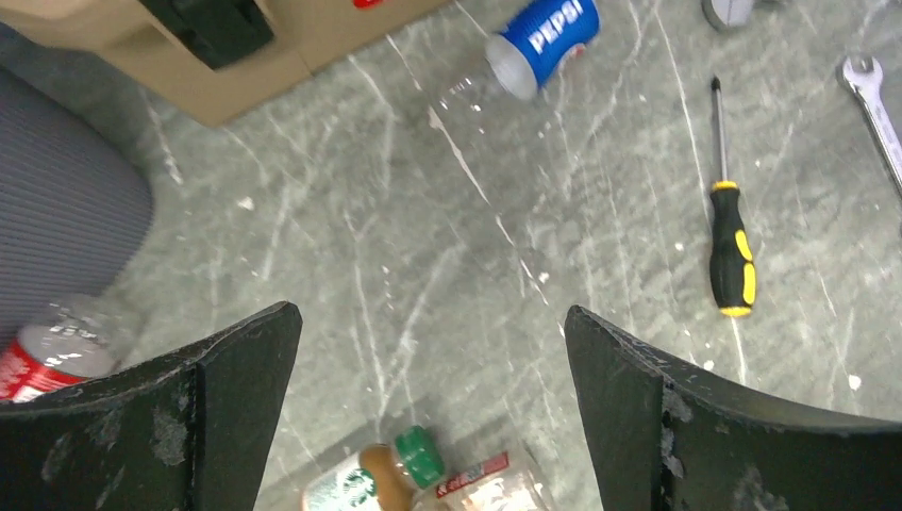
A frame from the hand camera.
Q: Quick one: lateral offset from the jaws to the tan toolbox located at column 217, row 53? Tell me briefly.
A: Best guess: 0.146 metres to the left.
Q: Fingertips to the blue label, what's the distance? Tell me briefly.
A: Close to 0.290 metres.
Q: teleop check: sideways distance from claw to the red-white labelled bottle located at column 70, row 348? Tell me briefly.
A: Maybe 0.266 metres to the left.
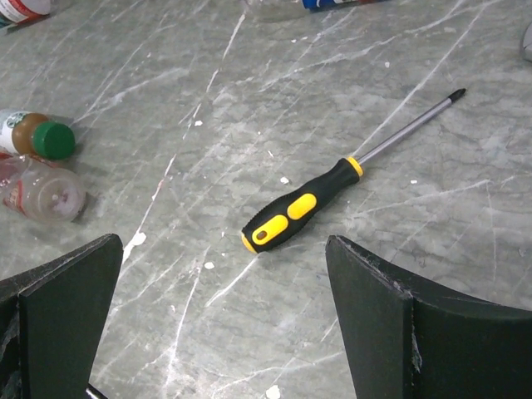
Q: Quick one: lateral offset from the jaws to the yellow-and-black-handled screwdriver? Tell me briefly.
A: Best guess: 0.037 metres to the right.
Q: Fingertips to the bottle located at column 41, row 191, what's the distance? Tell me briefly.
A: Close to 0.251 metres.
